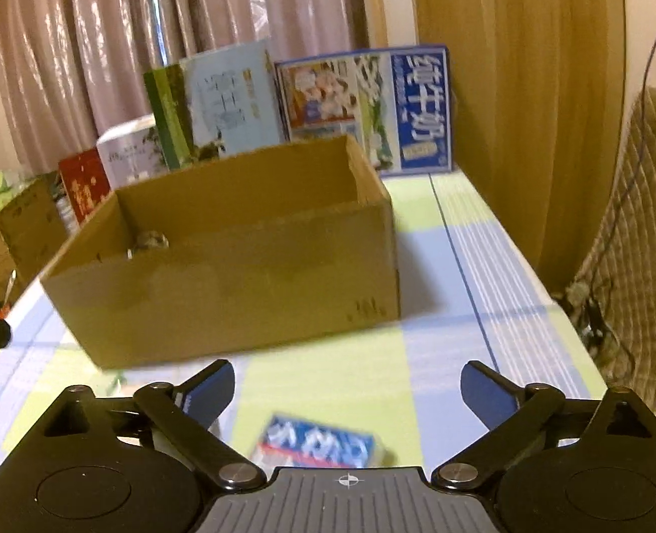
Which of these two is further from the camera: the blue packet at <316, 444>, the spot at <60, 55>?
spot at <60, 55>
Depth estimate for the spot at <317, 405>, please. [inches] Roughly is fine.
12
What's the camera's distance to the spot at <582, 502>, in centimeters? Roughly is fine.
4
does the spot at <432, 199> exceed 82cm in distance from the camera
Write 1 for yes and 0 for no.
0
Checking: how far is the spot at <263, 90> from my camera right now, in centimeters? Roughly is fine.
53
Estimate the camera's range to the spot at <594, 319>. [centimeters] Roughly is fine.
58
